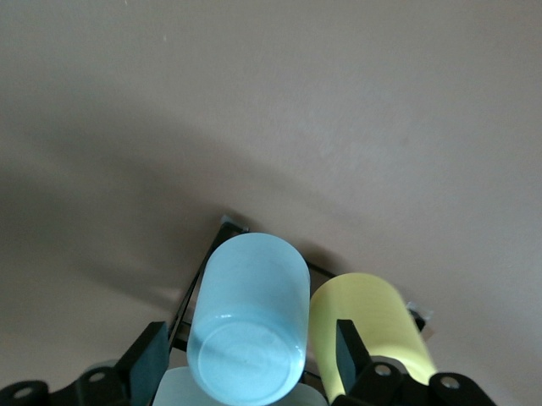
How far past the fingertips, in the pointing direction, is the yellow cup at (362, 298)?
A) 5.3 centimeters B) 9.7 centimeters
A) 5.3 centimeters
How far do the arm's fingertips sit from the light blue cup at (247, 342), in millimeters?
8 millimeters
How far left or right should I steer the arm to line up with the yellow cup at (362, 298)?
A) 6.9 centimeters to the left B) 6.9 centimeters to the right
B) 6.9 centimeters to the right
